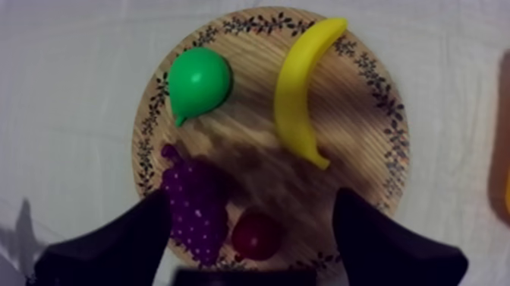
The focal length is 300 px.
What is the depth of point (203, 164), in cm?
29.2
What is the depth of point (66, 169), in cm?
37.0
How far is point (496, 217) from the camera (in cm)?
25.1
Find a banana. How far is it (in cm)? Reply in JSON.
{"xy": [294, 129], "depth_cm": 26.8}
